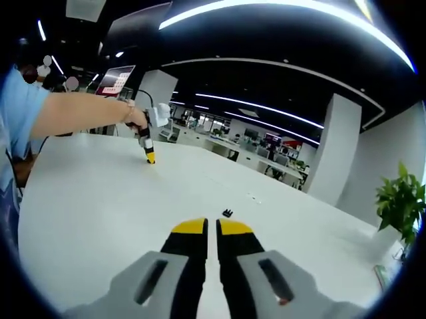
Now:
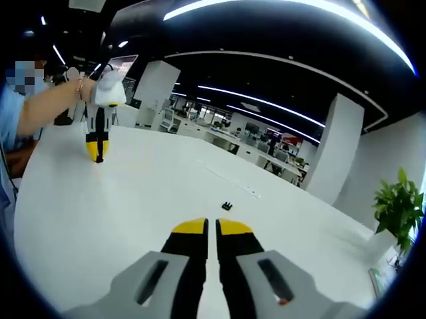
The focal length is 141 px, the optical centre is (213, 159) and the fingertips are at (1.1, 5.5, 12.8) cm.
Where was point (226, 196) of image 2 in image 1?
[226, 202]
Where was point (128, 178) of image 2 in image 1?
[130, 187]
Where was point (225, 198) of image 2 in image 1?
[226, 204]
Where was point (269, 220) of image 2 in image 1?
[270, 224]
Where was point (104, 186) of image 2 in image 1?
[104, 193]
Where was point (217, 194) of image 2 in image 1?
[217, 200]
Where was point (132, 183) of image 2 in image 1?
[134, 191]
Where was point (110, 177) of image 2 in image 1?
[111, 185]
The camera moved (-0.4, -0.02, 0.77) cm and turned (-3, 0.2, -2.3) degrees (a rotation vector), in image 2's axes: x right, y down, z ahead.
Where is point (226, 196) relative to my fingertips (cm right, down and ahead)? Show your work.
Same point in image 1: (226, 202)
Lens distortion: small
Corrected for the turn = (226, 202) rotated by (3, -0.2, 2.3) degrees = (224, 195)
Disparity in x = 224 − 226 = -2 px, too small to triangulate
Estimated depth ≈ 36.8 cm
Right of the camera ≈ 3.7 cm
Down from the camera ≈ 9.9 cm
From the fingertips = (right, down, depth) − fingertips = (3.7, 9.9, 36.8) − (1.1, 5.5, 12.8) = (2.6, 4.4, 24.0) cm
If I closed now, would that point be between the fingertips? no
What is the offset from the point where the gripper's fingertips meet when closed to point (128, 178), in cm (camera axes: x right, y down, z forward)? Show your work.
Same point in image 1: (130, 187)
Lens distortion: too large to triangulate
Estimated depth ≈ 26.1 cm
Right of the camera ≈ -18.0 cm
Down from the camera ≈ 4.0 cm
From the fingertips = (right, down, depth) − fingertips = (-18.0, 4.0, 26.1) − (1.1, 5.5, 12.8) = (-19.1, -1.5, 13.3) cm
If I closed now, would that point be between the fingertips? no
